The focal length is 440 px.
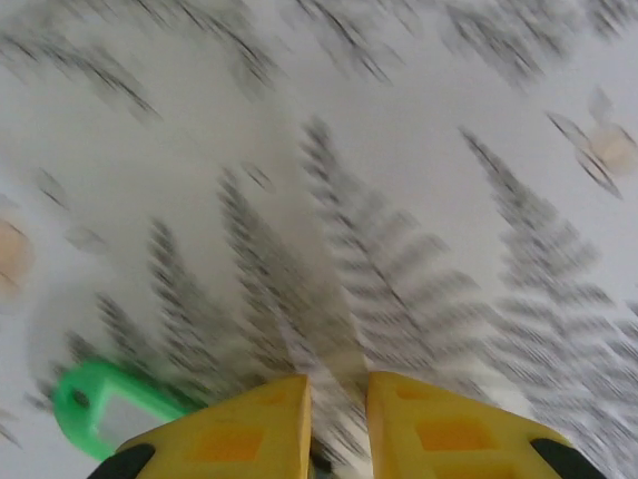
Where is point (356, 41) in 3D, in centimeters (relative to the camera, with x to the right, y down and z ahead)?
(0.7, -3.6, 7.9)

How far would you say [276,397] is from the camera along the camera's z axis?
81 mm

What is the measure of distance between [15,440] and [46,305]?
0.116ft

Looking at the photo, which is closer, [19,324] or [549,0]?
[549,0]

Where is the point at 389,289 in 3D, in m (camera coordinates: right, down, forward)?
(0.014, 0.010, 0.088)

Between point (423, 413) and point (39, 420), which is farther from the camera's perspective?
point (39, 420)

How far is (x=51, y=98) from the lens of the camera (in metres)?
0.09

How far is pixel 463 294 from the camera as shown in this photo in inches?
3.43

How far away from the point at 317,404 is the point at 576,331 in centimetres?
5.6

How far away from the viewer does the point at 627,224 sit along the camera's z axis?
8.1cm

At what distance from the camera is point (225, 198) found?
0.286 feet

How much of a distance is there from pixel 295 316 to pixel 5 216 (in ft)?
0.21

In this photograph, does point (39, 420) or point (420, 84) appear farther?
point (39, 420)

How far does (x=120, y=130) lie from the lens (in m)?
0.09

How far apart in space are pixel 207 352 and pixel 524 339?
6.7 cm

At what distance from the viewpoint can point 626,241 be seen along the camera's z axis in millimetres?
82

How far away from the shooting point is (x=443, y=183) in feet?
0.27
